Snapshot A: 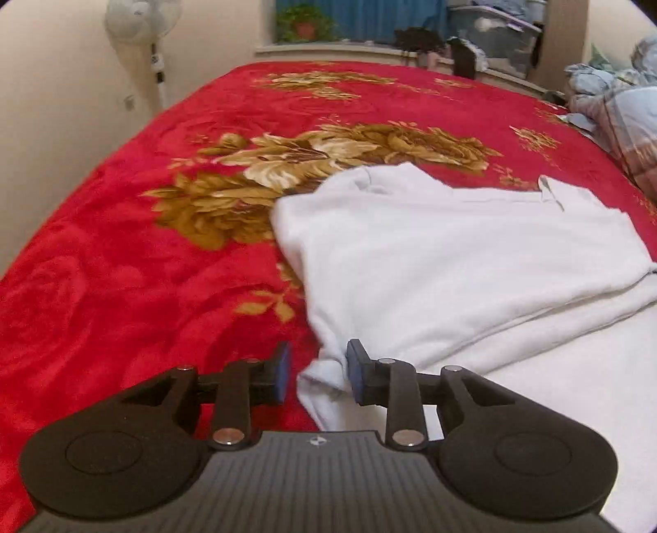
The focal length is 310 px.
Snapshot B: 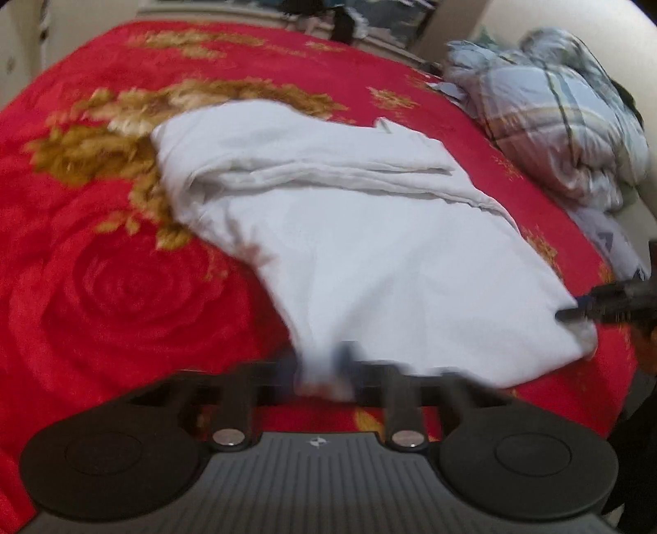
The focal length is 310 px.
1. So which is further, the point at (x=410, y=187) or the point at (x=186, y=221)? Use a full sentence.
Between the point at (x=410, y=187) and the point at (x=186, y=221), the object deeper in the scene is the point at (x=410, y=187).
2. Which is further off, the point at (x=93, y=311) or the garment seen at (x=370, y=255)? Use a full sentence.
Between the garment seen at (x=370, y=255) and the point at (x=93, y=311), the one that lies farther from the camera is the garment seen at (x=370, y=255).
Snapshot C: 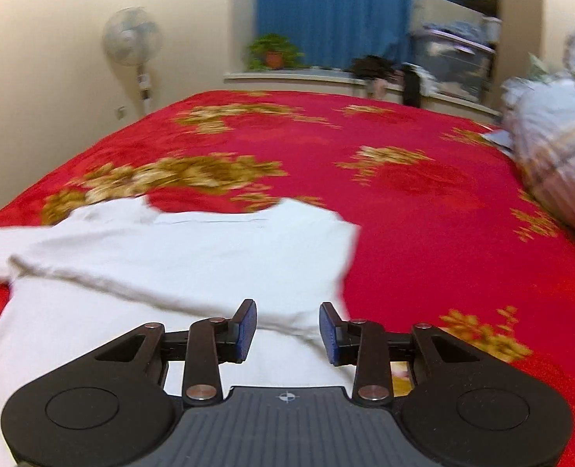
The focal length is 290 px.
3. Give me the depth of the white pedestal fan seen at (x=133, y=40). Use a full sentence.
The camera is separated from the white pedestal fan seen at (x=133, y=40) by 139.4 centimeters.
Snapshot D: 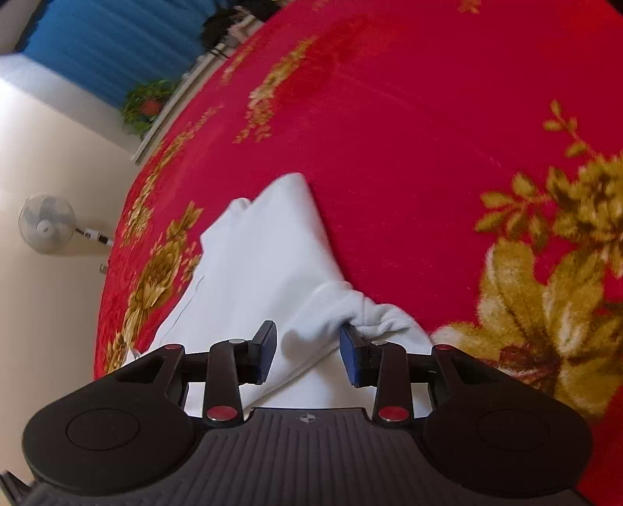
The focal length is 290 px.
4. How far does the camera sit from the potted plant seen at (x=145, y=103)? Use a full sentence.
Measured from the camera, the potted plant seen at (x=145, y=103) is 164.9 centimeters away.
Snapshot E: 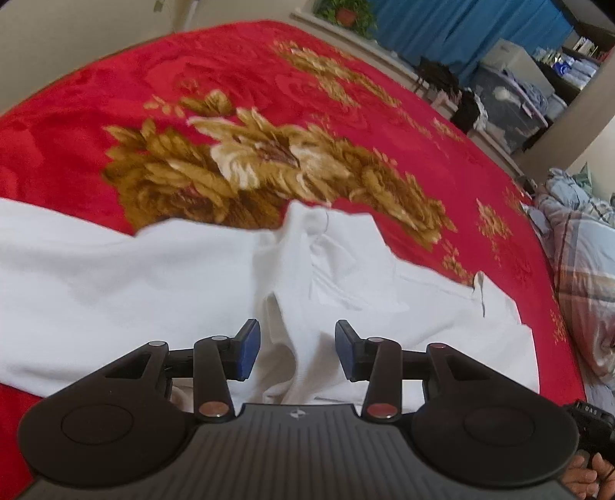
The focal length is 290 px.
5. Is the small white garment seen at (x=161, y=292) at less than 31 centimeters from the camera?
Yes.
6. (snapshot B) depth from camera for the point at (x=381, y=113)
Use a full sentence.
The depth of the point at (x=381, y=113) is 57.4 centimeters.
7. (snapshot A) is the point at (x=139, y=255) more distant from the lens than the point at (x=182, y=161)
No.
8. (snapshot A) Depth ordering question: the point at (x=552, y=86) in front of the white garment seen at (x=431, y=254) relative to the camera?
No.
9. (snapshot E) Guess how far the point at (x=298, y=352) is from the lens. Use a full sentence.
Looking through the camera, the point at (x=298, y=352) is about 15.6 centimeters away.
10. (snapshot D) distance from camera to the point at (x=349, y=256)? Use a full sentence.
The point at (x=349, y=256) has a depth from the camera of 20.5 centimeters.
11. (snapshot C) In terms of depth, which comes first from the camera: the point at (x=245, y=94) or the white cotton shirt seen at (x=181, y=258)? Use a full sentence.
Out of the point at (x=245, y=94) and the white cotton shirt seen at (x=181, y=258), closest to the camera is the white cotton shirt seen at (x=181, y=258).
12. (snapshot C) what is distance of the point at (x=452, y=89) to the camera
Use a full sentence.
The distance from the camera to the point at (x=452, y=89) is 163.7 centimeters.
